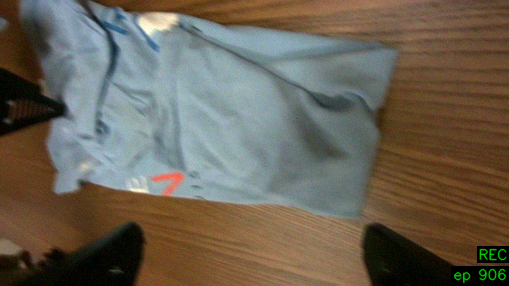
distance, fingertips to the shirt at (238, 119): 15.2 centimeters
